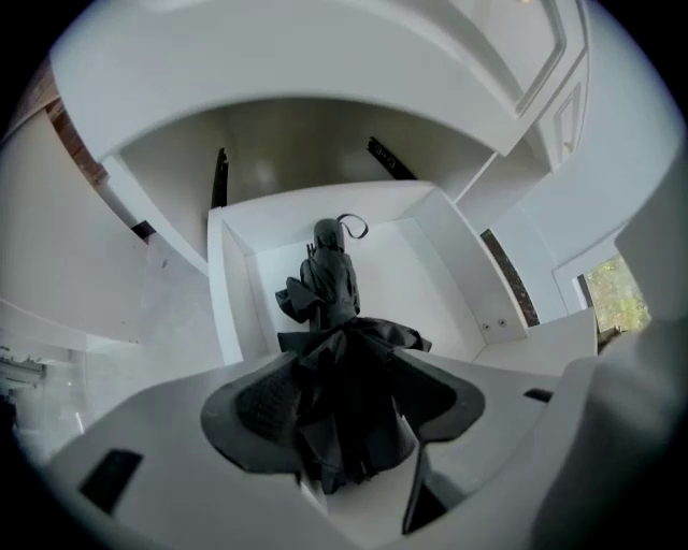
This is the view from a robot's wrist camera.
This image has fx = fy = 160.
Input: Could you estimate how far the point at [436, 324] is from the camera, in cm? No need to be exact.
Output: 22 cm
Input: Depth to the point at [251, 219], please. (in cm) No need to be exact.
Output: 17 cm
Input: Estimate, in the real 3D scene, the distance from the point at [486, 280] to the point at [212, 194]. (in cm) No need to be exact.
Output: 45 cm
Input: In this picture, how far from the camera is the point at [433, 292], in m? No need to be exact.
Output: 0.25 m
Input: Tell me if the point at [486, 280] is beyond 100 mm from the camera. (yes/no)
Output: Yes
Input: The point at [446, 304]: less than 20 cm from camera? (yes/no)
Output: No
